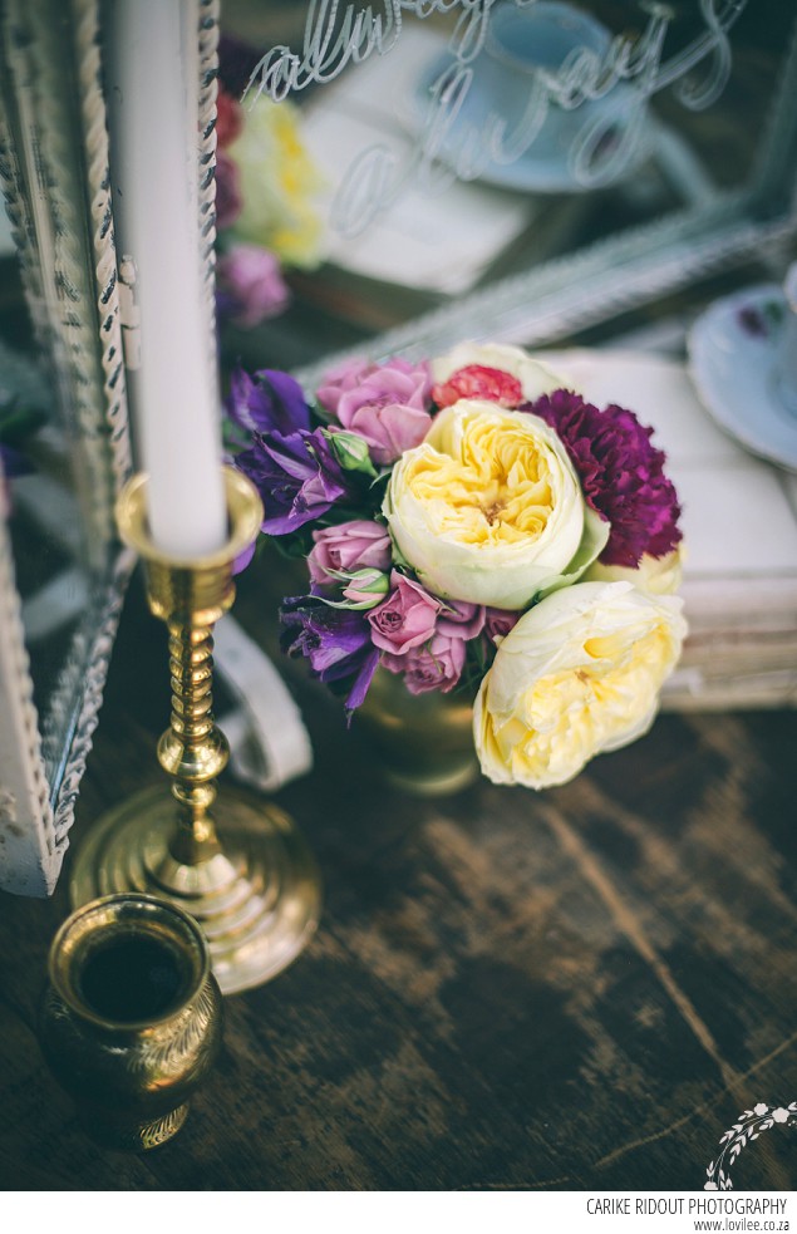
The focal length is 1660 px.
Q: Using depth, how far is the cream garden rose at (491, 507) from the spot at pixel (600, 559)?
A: 1.7 inches
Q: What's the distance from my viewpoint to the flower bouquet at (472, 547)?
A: 21.9 inches
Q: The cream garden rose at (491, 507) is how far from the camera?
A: 22.9 inches
